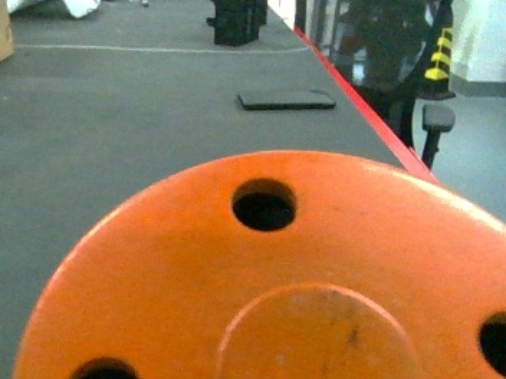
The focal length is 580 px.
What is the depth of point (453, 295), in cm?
7.0
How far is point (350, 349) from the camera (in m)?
0.068
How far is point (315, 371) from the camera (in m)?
0.066
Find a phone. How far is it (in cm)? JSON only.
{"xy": [250, 98], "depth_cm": 105.8}
